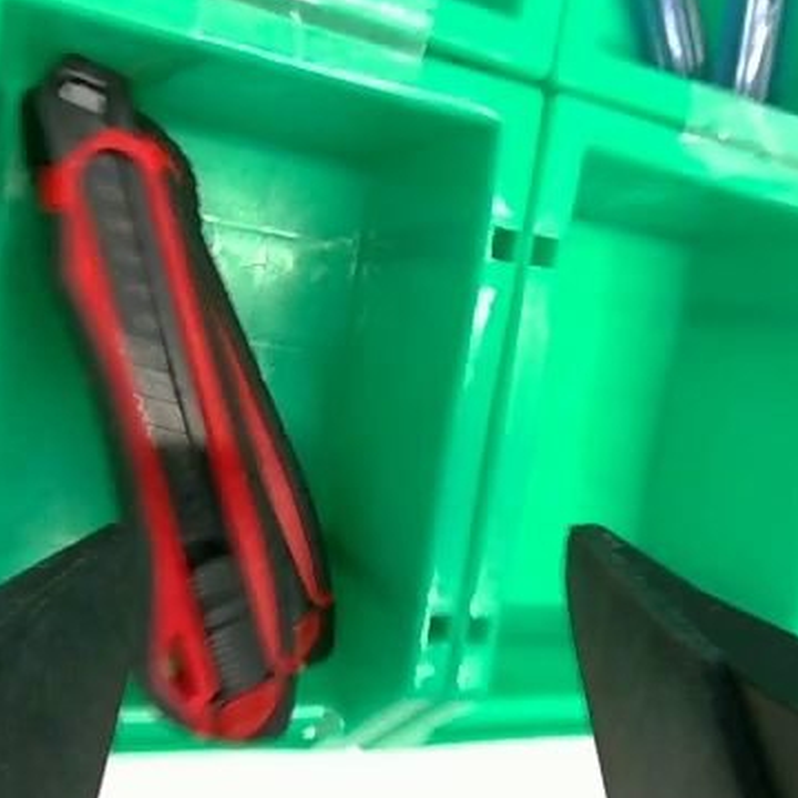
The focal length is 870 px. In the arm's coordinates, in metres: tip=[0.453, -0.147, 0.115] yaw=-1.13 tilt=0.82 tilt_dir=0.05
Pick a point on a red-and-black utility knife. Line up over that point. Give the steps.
Red-and-black utility knife: pixel (180, 413)
Where the gripper would land: (270, 485)
Offset right in the image ≈ -0.021 m
Offset up in the image ≈ 0.018 m
Image right, in the arm's axes = (cos(yaw), sin(yaw)) = (cos(-1.13), sin(-1.13)) = (0.427, -0.904)
Image up, in the arm's axes = (-sin(yaw), cos(yaw)) = (0.904, 0.427)
Move = offset right * image right + offset up * image up = -0.021 * (0.427, -0.904) + 0.018 * (0.904, 0.427) = (0.007, 0.027) m
Target = tip + move = (0.453, -0.147) + (0.007, 0.027) = (0.460, -0.120) m
Distance to move = sqrt(0.007^2 + 0.027^2) = 0.028 m
Lined up before moving (within 0.02 m)? 0.028 >= 0.02, so no
